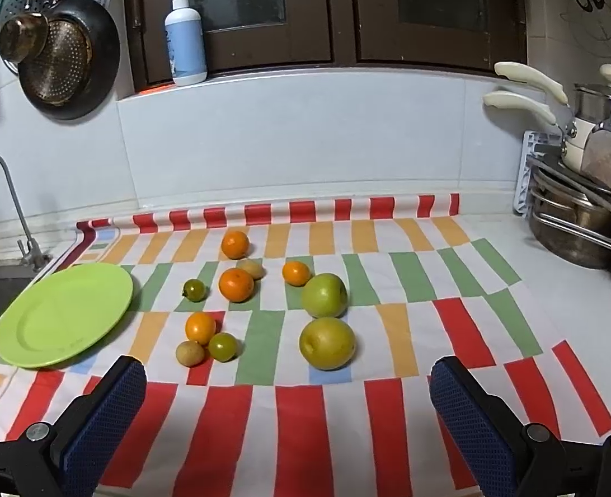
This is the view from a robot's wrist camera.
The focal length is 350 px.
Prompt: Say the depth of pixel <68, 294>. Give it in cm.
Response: 41.8

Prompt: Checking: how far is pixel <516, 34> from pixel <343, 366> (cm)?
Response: 68.1

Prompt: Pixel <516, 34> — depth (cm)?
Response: 48.9

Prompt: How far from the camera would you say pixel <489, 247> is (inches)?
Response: 18.0

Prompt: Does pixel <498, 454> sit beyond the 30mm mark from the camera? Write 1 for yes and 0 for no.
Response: 1

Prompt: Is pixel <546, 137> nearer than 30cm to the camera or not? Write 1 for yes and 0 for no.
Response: 0

